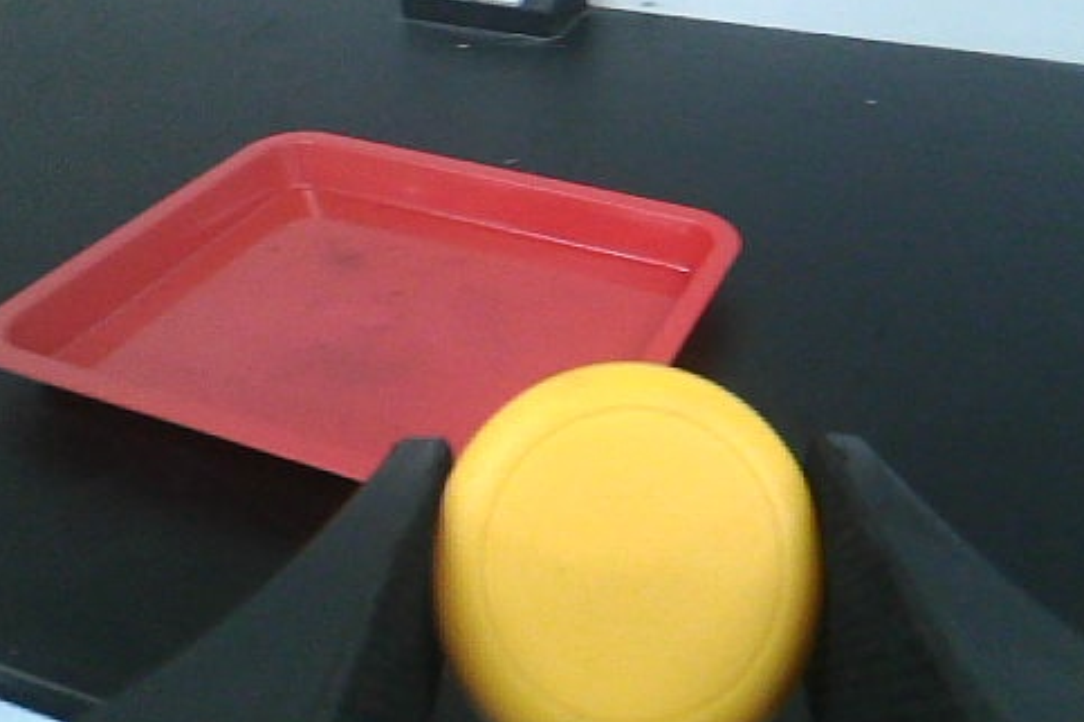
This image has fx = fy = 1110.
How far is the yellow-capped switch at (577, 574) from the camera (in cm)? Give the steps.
True span ~ 3.5 cm
Endpoints: (436, 574), (820, 574)
Span in pixels = 820 - 436 = 384 px
Depth = focal length * true span / span in pixels = 1110 * 3.5 / 384 = 10.1 cm
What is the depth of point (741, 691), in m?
0.07
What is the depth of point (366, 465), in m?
0.47
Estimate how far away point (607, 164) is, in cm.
76.6
